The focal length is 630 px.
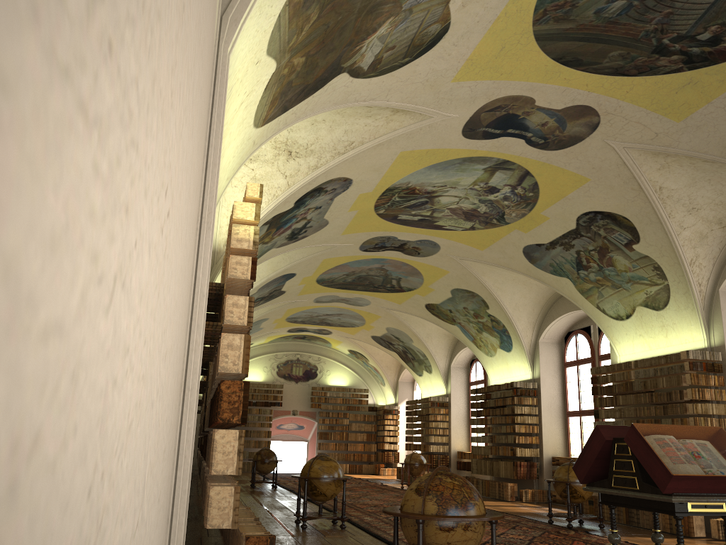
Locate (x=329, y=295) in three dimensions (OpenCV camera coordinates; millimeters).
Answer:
(-1368, 425, 25538)

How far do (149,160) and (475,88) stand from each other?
32.9ft

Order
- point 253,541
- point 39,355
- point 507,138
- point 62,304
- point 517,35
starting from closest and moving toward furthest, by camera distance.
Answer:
point 39,355 < point 62,304 < point 253,541 < point 517,35 < point 507,138

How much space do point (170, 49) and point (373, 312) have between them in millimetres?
26765

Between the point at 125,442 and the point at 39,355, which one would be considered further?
the point at 125,442

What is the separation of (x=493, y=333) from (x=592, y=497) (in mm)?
7905

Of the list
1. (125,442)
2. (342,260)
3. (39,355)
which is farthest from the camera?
(342,260)

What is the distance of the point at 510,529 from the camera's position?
43.0 feet

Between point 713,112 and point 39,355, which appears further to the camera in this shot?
point 713,112

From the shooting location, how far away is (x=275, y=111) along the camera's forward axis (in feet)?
23.8

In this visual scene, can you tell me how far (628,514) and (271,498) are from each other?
9.90 m

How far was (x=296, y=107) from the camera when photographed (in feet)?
25.8

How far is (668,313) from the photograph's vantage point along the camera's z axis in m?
15.1

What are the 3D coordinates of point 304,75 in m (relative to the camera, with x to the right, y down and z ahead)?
(-0.66, -2.37, 7.12)

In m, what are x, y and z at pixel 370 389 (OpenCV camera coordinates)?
(0.45, 6.27, 37.89)

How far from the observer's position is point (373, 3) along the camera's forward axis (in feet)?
22.1

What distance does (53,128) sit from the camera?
15.4 inches

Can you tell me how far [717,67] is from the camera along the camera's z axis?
9509 millimetres

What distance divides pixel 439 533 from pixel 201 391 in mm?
12745

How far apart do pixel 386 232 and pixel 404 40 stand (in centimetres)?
982

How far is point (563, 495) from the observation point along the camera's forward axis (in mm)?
14073

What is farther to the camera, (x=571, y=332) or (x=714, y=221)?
(x=571, y=332)

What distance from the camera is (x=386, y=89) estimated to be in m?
9.32
